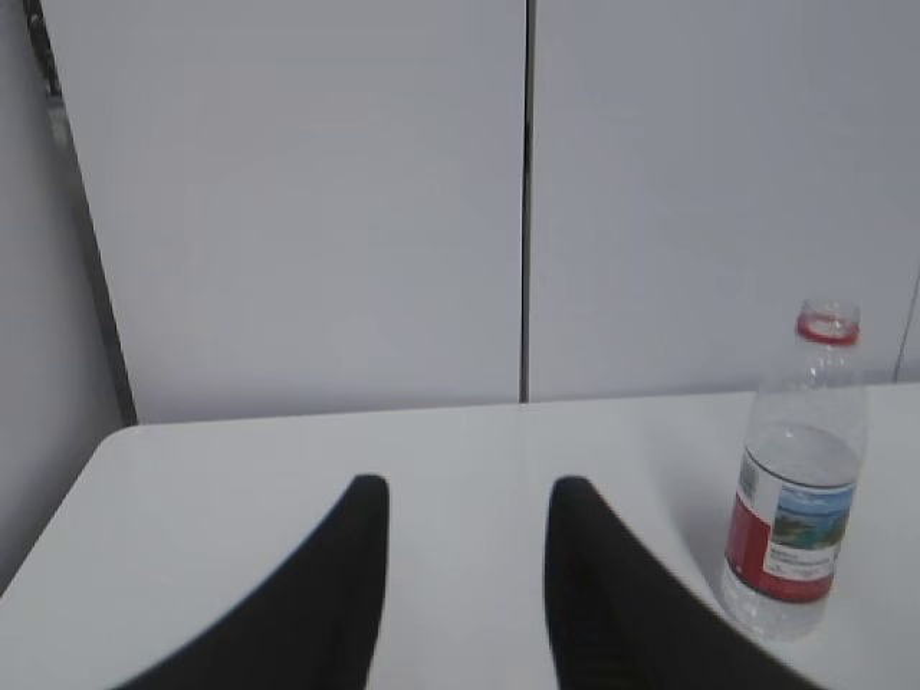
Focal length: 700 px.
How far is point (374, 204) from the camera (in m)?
0.625
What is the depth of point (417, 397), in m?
0.713
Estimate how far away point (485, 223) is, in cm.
63.8
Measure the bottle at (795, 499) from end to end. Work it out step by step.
True size ≈ 21.2 cm
Edge pixels: (771, 637), (830, 303)
Apparent size = √((830 − 771)² + (637 − 303)²) = 339 px
